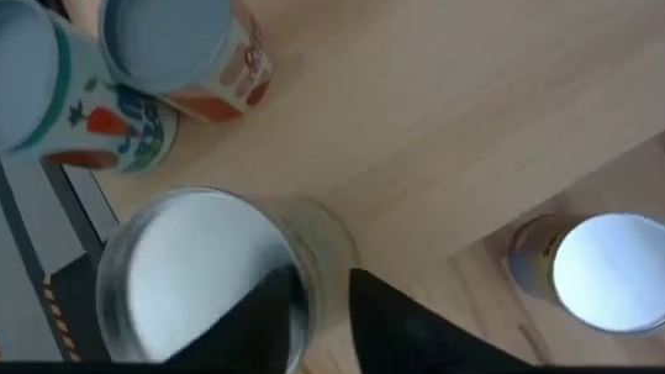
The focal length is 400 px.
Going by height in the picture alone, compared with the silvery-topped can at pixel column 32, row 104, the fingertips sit lower.
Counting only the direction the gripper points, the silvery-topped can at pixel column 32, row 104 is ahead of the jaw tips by 7.2 centimetres.
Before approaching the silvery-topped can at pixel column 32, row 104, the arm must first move 11.7 centimetres to the left and 4.4 centimetres up.
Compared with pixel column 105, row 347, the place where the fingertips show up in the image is higher.
